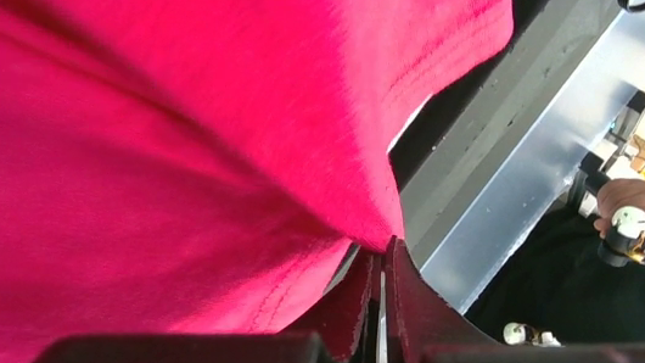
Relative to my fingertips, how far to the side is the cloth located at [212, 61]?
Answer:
29 millimeters left
